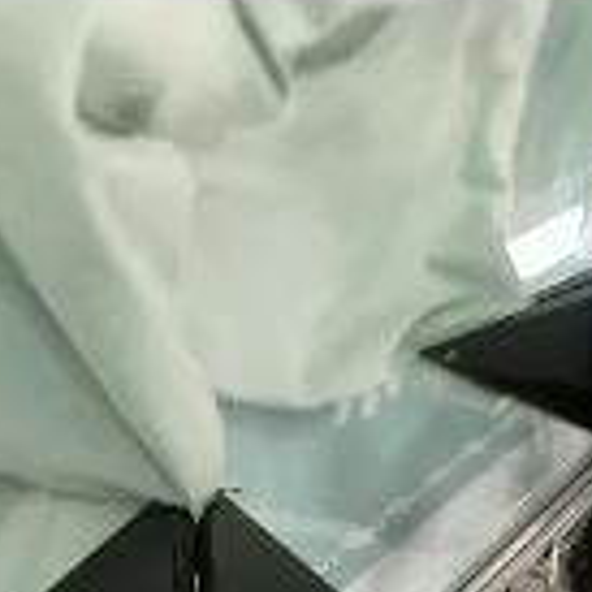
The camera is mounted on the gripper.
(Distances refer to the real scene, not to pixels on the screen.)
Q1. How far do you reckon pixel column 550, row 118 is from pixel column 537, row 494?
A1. ~21.1 cm

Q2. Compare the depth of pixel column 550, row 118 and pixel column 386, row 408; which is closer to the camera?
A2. Pixel column 386, row 408

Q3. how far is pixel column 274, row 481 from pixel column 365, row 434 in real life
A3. ~6.1 cm

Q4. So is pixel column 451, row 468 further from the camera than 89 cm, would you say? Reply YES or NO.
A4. NO

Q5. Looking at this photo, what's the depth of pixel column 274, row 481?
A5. ~38.8 cm

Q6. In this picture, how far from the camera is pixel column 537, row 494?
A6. ~59.9 cm

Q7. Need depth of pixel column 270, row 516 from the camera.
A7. ~38.9 cm

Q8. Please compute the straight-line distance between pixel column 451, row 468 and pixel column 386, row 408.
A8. ~7.8 cm

